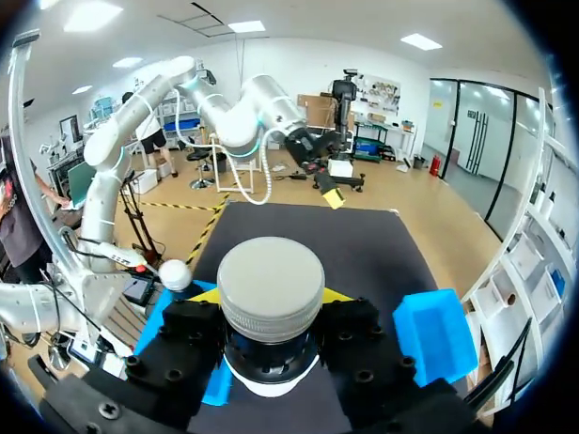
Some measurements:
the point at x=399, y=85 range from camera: 126 in.
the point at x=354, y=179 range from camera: 96 in.
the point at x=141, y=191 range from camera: 85 in.
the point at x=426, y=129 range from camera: 145 in.
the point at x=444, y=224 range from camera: 80 in.
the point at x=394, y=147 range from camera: 154 in.
